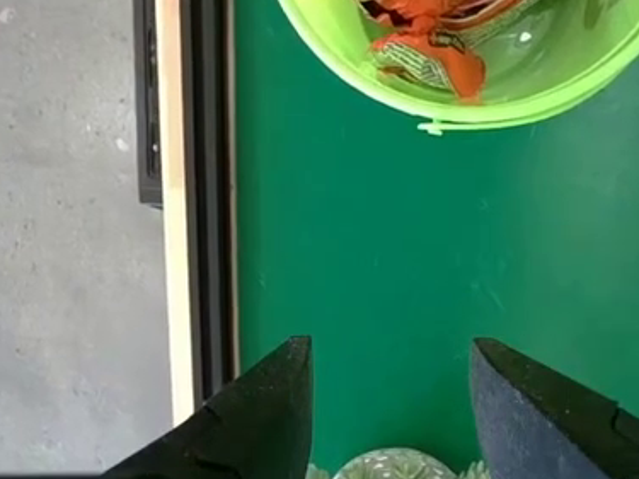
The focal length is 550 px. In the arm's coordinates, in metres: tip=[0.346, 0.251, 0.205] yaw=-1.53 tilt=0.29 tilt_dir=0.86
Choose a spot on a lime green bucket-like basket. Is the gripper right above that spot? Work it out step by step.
Lime green bucket-like basket: pixel (617, 12)
Spot straight below the gripper: (441, 243)
Offset right in the image ≈ 0.068 m
Offset up in the image ≈ 0.099 m
Image right, in the arm's axes = (cos(yaw), sin(yaw)) = (cos(-1.53), sin(-1.53)) = (0.041, -0.999)
Image up, in the arm's axes = (-sin(yaw), cos(yaw)) = (0.999, 0.041)
Move = offset right * image right + offset up * image up = 0.068 * (0.041, -0.999) + 0.099 * (0.999, 0.041) = (0.102, -0.064) m
Target = tip + move = (0.346, 0.251) + (0.102, -0.064) = (0.448, 0.187) m
Length of the move = sqrt(0.102^2 + (-0.064)^2) = 0.120 m
Lined up (within 0.02 m)? 0.120 >= 0.02, so no
